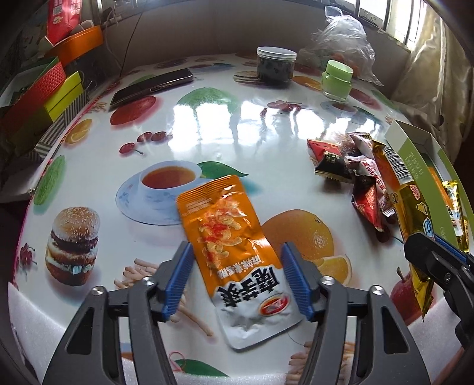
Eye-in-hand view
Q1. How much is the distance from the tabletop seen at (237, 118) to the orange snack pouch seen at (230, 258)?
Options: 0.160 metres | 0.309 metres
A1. 0.160 metres

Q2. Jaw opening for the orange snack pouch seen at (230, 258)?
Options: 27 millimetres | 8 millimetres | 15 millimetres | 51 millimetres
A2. 51 millimetres

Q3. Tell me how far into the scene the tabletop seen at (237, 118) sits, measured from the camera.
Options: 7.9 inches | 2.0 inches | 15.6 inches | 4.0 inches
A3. 7.9 inches

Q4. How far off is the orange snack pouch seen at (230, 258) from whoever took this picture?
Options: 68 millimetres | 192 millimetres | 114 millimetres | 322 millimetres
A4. 114 millimetres

